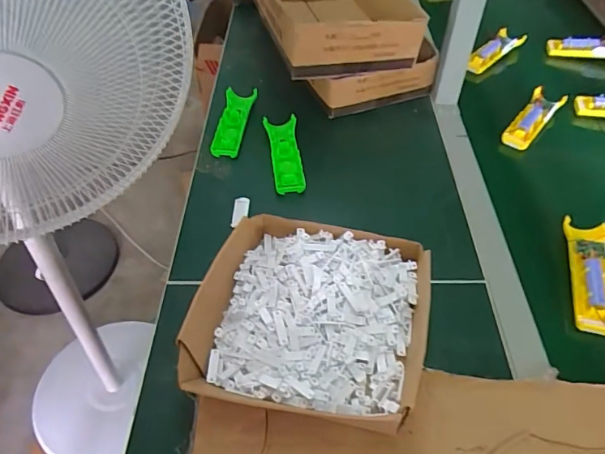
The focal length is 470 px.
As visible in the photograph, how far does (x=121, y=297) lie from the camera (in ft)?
4.893

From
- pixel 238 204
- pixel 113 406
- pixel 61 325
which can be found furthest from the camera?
pixel 61 325

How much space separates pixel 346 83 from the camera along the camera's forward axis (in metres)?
0.758

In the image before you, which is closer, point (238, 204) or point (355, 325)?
point (355, 325)

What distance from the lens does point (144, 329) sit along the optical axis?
1215 millimetres

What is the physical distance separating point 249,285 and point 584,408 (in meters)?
0.367

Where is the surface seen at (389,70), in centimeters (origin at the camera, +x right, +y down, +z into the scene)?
(14.1, -25.3, 76.4)

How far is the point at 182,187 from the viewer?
60.31 inches

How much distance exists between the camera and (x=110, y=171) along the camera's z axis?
23.55 inches

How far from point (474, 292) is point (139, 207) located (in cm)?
125.8

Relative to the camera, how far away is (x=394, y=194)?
31.14 inches

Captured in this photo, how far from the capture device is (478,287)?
58.4 cm

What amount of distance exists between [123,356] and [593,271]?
100.9cm

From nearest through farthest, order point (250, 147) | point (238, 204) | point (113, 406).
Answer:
point (238, 204) → point (250, 147) → point (113, 406)

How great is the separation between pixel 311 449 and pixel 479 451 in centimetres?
16.1

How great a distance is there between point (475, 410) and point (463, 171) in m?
0.420

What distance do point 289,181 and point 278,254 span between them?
0.163 metres

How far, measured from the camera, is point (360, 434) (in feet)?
1.521

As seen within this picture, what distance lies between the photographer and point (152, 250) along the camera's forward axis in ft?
5.111

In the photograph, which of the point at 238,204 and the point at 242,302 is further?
the point at 238,204

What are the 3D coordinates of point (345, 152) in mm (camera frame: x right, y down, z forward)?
(74, -128, 806)

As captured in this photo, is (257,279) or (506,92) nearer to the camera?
(257,279)

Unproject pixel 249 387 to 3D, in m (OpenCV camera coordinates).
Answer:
(-0.052, 0.157, 0.462)
